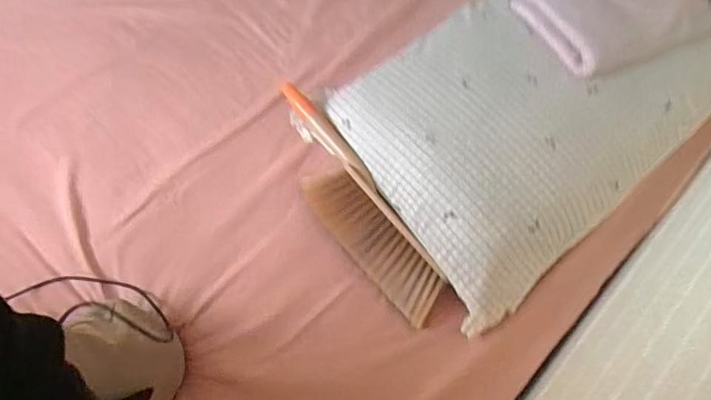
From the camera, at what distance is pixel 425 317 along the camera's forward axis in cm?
70.1

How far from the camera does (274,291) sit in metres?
0.733

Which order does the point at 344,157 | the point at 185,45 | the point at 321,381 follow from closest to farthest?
the point at 321,381 → the point at 344,157 → the point at 185,45

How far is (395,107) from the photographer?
0.716 m

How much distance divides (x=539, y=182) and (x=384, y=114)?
25.1 cm

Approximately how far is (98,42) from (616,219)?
0.936m

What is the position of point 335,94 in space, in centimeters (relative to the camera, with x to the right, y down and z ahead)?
(-3.2, -17.3, 76.2)

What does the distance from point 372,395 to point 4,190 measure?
25.75 inches

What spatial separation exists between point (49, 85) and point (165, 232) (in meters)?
0.366

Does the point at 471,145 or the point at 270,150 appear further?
the point at 270,150

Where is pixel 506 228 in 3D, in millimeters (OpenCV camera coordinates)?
(216, 41, 667)

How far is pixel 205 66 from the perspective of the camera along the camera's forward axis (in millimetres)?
860

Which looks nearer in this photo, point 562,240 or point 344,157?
point 562,240

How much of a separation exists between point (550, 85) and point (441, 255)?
1.096 ft

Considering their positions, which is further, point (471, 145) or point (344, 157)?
point (344, 157)

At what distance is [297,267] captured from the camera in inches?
29.23

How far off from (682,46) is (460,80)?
0.350 meters

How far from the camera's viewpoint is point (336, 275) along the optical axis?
0.728 meters

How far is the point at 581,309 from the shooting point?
0.721m

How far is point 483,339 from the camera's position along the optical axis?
0.677 metres

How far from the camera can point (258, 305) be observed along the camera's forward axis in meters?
0.726

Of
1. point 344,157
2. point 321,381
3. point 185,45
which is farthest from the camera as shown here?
point 185,45

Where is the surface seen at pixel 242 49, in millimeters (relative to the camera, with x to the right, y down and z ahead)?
(-207, -276, 857)
